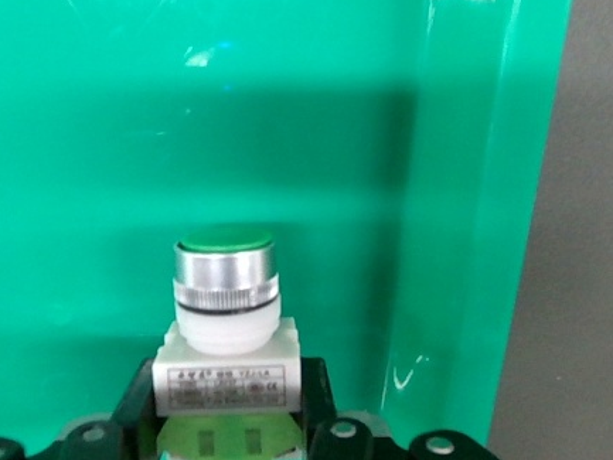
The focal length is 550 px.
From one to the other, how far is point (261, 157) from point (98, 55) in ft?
0.175

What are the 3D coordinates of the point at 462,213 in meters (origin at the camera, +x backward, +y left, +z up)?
(-0.148, -0.041, 0.005)

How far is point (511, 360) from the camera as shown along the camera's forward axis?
0.197 m

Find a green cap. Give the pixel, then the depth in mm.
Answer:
(227, 241), 144 mm

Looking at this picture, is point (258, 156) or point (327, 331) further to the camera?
point (327, 331)

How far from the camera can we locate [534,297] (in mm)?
189

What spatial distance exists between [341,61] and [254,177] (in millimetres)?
42

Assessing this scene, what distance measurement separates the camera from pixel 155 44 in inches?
5.72

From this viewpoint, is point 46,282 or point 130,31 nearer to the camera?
point 130,31

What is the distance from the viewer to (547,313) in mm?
192

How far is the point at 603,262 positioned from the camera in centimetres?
18.7

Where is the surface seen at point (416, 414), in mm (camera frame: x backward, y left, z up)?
(-176, -34, -57)

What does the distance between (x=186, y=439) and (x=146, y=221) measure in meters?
0.063

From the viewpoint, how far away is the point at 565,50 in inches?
6.29

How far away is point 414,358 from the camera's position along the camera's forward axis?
0.573ft

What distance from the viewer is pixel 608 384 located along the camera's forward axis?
205mm

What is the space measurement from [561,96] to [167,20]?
0.116m

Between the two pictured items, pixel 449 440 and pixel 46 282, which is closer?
pixel 449 440
